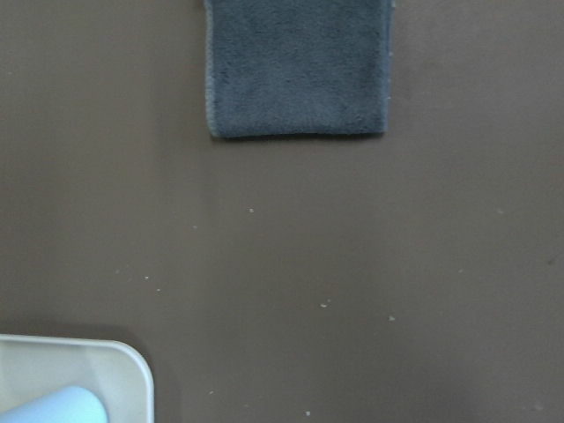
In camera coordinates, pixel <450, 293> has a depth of 0.273 m.
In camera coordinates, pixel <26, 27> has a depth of 0.334 m.
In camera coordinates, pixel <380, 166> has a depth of 0.281 m.
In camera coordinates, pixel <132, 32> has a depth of 0.316 m.
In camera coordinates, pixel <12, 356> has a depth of 0.336 m.
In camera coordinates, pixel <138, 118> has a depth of 0.315 m.
